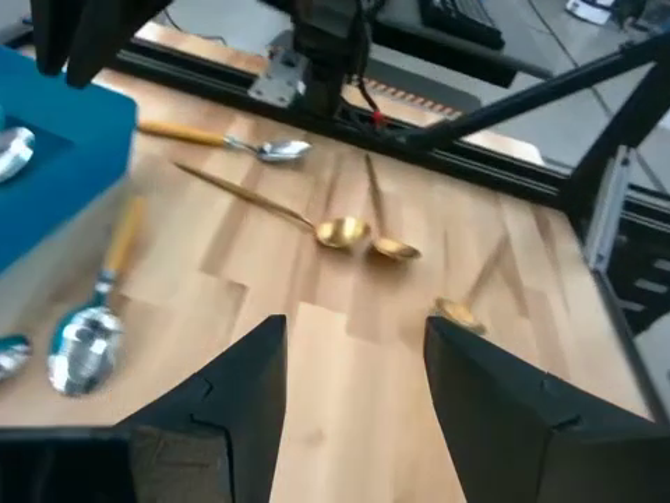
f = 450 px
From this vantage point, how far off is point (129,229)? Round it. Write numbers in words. thirty-seven centimetres
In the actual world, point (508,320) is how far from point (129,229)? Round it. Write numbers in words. thirty-five centimetres
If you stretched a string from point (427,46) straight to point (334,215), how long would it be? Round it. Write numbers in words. fifty-four centimetres
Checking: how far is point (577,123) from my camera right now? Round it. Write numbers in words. three hundred forty-one centimetres
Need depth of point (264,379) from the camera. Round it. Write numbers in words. seven centimetres
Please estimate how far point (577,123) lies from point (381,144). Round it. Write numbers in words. three hundred forty-two centimetres
